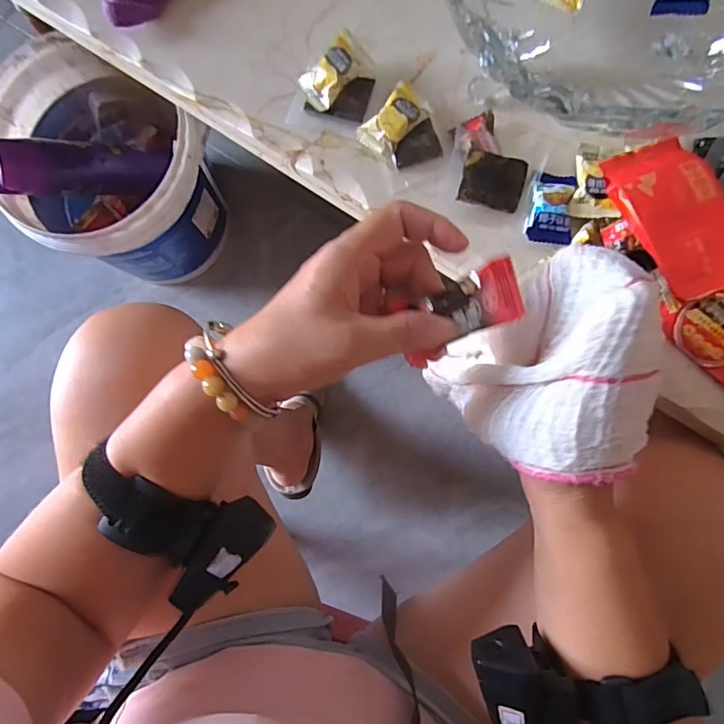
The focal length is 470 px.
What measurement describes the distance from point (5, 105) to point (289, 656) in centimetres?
70.2

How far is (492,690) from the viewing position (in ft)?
0.80

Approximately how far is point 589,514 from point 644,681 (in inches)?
3.48

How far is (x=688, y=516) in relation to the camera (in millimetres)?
288

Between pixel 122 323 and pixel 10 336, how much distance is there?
0.66 meters

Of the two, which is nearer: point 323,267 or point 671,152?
point 323,267

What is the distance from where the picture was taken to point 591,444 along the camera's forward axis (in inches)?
8.62

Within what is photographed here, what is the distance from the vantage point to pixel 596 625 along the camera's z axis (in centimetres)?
24.2

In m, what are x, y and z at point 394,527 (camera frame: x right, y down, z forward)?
(0.052, 0.276, 0.770)

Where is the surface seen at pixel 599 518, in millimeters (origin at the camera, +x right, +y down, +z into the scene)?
(120, 80, 242)

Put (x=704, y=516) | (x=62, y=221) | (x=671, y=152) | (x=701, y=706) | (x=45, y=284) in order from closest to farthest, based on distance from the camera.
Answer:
(x=701, y=706), (x=704, y=516), (x=671, y=152), (x=62, y=221), (x=45, y=284)

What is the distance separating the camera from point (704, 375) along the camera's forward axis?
322 mm

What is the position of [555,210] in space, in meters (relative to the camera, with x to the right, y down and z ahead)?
(0.124, -0.097, 0.323)

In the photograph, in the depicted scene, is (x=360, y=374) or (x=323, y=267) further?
(x=360, y=374)

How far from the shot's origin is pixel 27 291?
80.1 centimetres

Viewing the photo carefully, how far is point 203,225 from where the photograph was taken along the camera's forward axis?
692 millimetres

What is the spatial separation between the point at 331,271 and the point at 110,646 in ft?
0.83

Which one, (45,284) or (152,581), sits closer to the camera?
(152,581)

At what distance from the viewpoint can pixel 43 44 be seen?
57.3 centimetres

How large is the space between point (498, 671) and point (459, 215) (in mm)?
275

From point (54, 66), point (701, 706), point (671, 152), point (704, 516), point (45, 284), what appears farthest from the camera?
point (45, 284)

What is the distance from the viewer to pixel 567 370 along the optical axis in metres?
0.22
